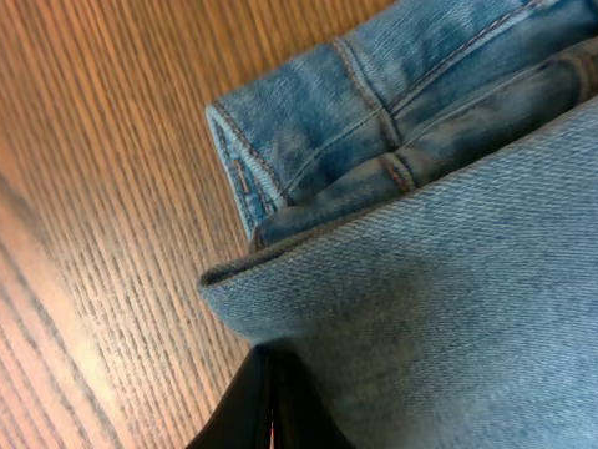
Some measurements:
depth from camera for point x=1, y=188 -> 0.128 m
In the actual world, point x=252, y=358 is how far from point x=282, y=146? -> 0.056 m
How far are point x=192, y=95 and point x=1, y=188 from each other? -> 0.072 m
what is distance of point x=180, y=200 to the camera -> 0.126 m
